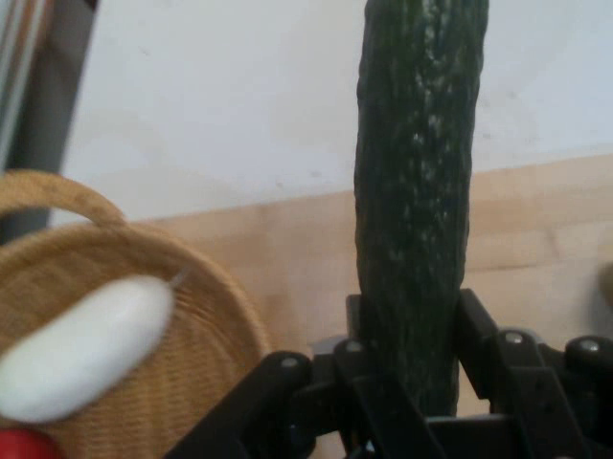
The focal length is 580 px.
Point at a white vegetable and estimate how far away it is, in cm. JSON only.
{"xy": [81, 349], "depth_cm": 35.6}
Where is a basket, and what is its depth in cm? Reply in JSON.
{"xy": [182, 382], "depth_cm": 39.3}
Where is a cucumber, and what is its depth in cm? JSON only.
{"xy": [417, 191], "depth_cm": 15.2}
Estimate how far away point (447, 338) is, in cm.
16.6
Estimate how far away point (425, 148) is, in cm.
14.9
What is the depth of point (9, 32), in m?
0.510
